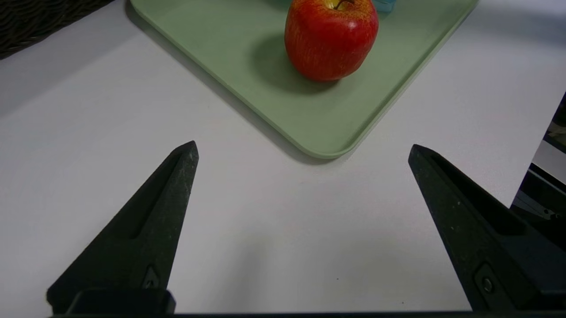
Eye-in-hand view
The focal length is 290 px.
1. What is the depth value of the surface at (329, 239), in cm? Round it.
22 cm
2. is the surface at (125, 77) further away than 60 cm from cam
nope
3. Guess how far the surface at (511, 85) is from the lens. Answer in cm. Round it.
32 cm
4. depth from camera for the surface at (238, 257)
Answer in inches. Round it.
8 in
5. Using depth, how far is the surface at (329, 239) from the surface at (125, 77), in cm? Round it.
22 cm
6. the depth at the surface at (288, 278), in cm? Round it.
20 cm
